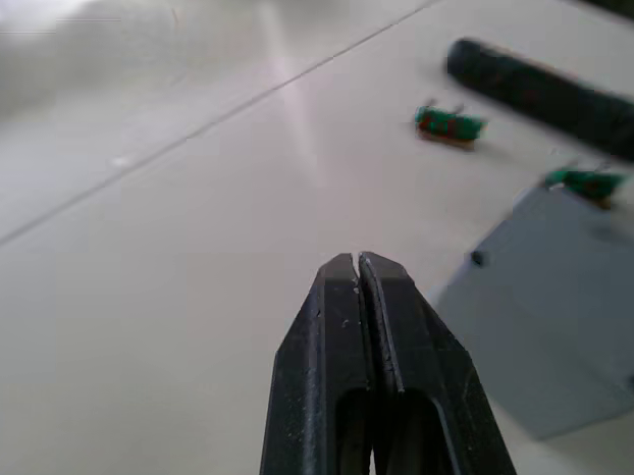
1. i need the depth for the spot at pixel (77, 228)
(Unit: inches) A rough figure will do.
The spot at pixel (77, 228) sits about 8 in away.
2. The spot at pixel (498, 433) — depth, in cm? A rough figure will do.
That's 6 cm.
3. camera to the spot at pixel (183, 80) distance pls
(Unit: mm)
It's about 302 mm away.
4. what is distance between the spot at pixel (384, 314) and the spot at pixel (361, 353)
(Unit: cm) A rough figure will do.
Somewhere around 1 cm.
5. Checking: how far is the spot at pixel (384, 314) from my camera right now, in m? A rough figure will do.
The depth is 0.07 m.
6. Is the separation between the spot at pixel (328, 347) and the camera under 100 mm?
yes
